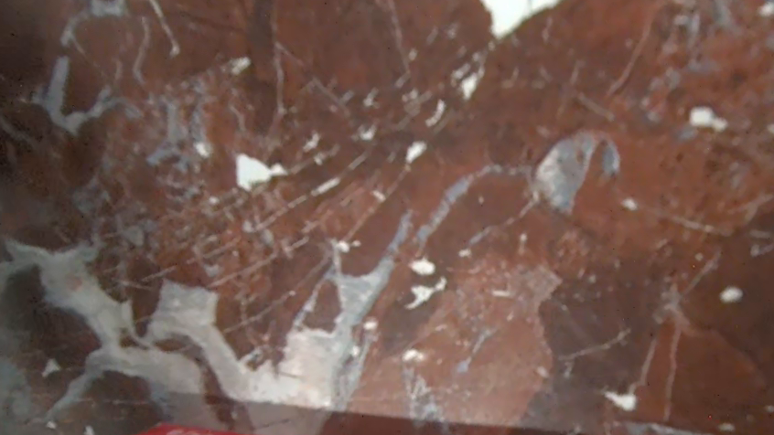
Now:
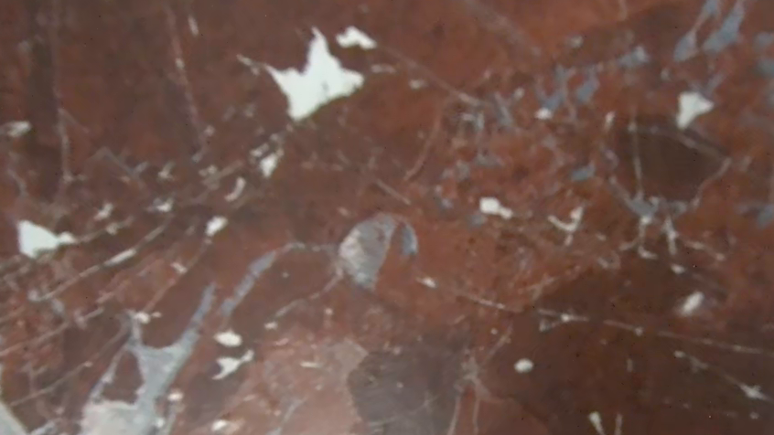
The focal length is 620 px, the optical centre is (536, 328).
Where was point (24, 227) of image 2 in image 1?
[241, 160]
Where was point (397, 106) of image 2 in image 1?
[604, 14]
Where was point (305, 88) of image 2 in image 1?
[508, 2]
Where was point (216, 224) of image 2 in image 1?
[415, 150]
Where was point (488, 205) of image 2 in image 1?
[699, 116]
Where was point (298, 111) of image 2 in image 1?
[501, 28]
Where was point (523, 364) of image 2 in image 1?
[731, 293]
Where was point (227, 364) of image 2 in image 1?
[420, 292]
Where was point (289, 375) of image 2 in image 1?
[480, 304]
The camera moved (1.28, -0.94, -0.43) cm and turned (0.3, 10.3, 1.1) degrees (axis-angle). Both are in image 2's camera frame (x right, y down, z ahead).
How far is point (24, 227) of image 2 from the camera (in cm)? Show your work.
Match in image 1: (241, 160)
Lens distortion: small, but non-square pixels can throw off triangulation
Estimated depth ≈ 9.4 cm
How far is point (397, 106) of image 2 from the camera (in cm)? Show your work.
Match in image 1: (604, 14)
Lens distortion: small, but non-square pixels can throw off triangulation
Estimated depth ≈ 8.6 cm
